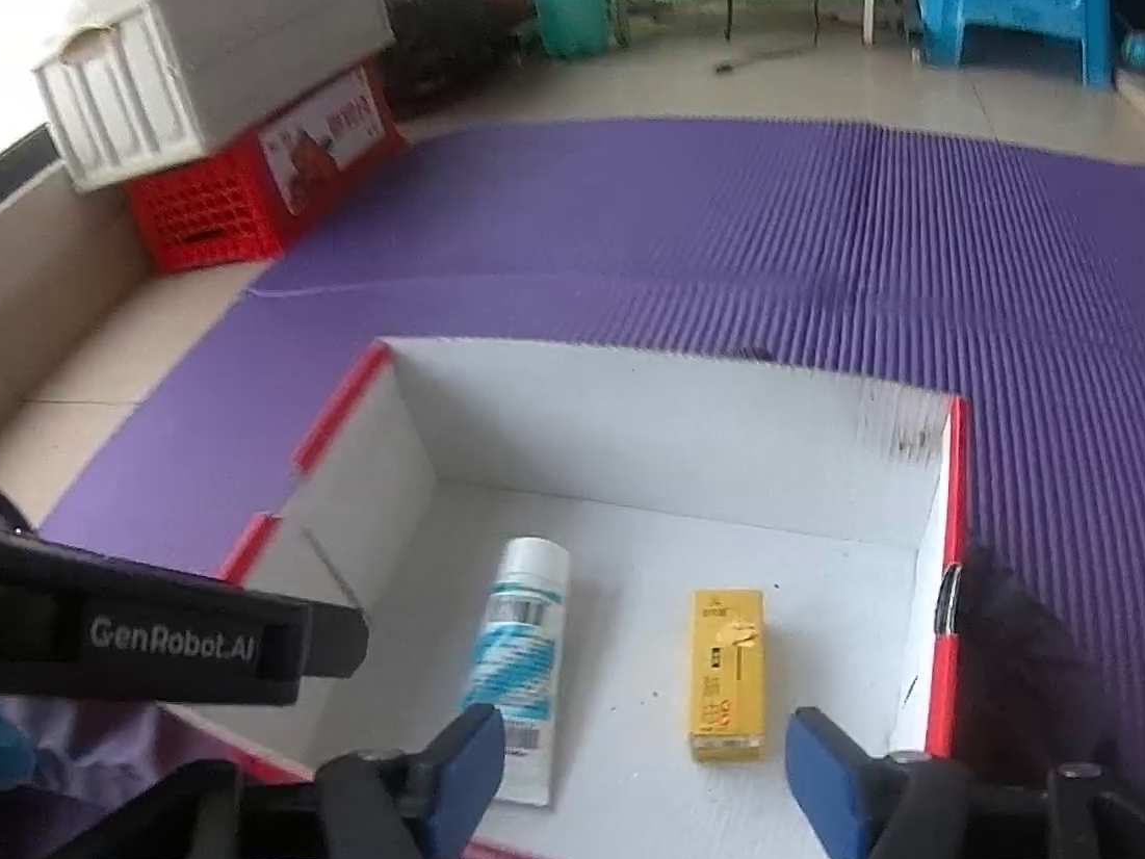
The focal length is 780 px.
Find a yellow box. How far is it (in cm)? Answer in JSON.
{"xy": [726, 650], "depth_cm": 32.4}
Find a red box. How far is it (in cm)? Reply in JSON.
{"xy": [240, 204], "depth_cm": 73.8}
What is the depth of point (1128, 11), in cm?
95.5
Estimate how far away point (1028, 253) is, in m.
0.600
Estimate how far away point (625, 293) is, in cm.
59.9
